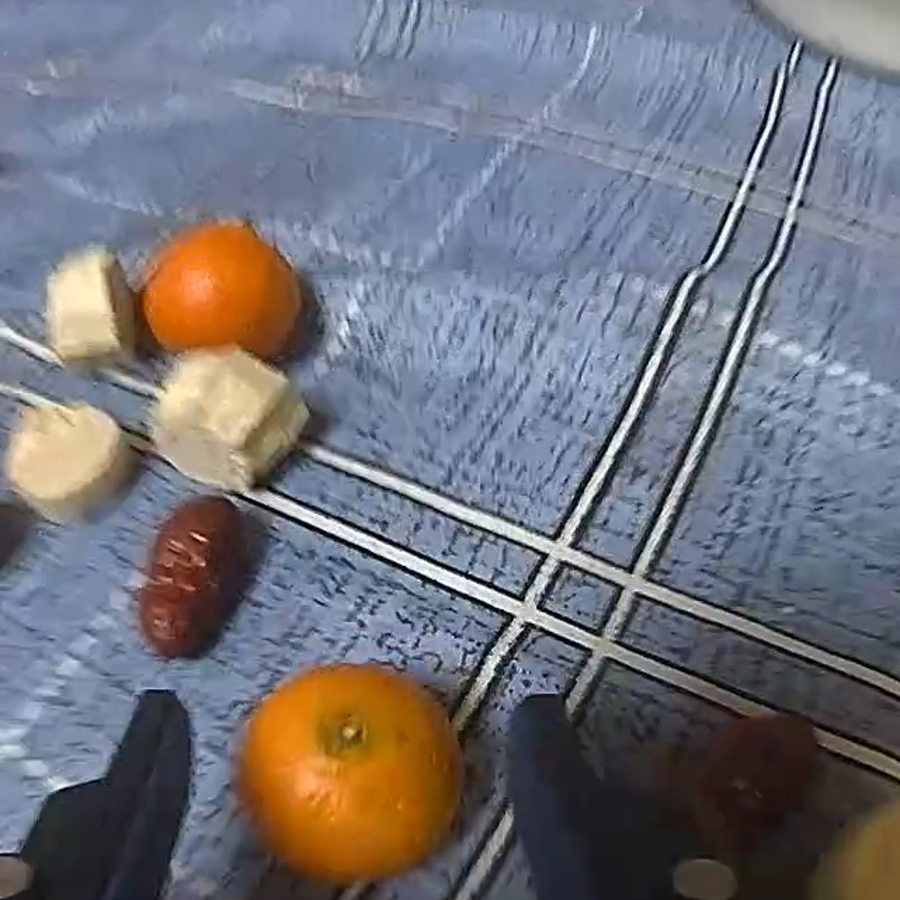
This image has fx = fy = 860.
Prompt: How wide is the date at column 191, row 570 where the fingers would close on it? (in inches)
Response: Somewhere near 0.8 inches.

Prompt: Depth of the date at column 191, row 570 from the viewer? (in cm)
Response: Estimated at 15.3 centimetres.

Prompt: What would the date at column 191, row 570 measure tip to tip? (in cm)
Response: That's around 3.2 centimetres.

